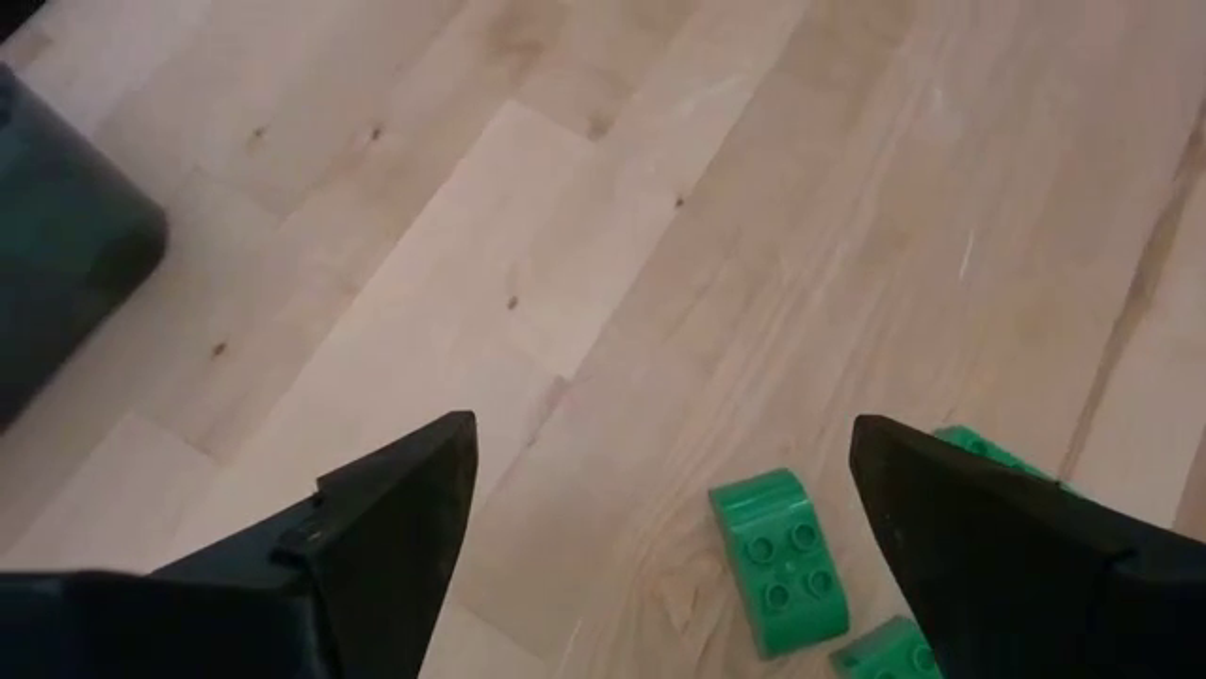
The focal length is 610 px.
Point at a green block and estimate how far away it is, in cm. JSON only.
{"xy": [784, 572], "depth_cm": 21.3}
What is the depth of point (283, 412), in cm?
23.9
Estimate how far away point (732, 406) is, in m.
0.247
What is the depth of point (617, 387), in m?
0.247
